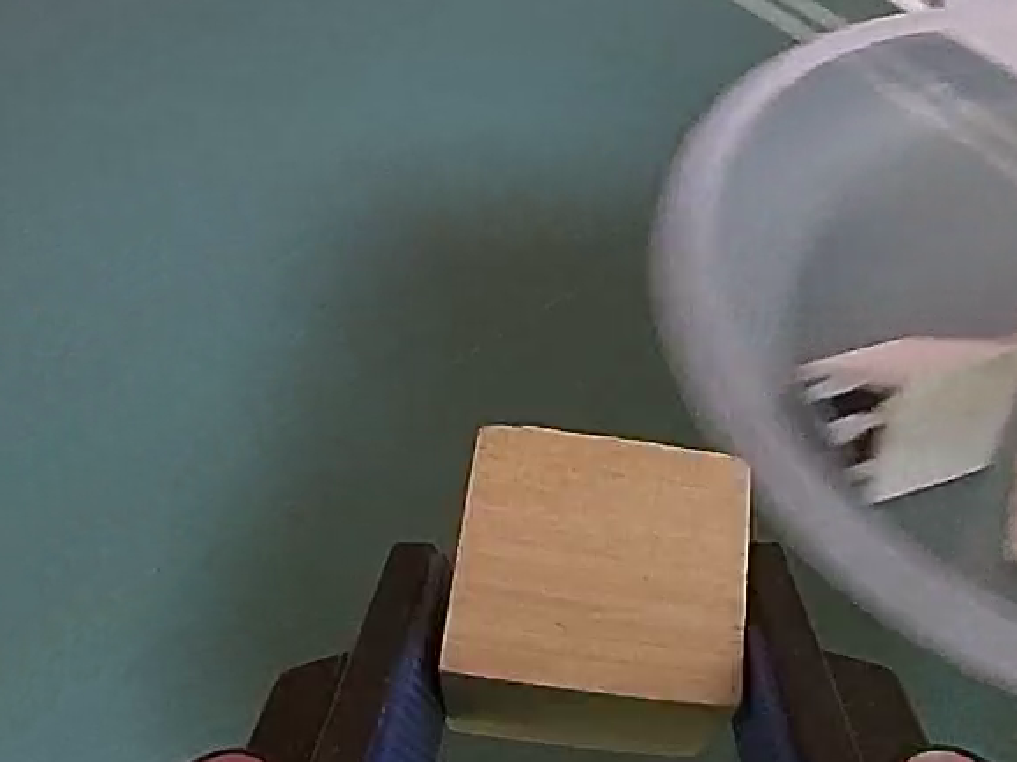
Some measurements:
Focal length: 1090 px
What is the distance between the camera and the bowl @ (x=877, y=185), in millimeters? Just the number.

294

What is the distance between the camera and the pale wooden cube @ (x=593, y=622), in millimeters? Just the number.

103

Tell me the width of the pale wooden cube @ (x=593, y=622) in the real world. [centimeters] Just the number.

2.9

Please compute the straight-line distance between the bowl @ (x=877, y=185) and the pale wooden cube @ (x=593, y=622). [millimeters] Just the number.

215

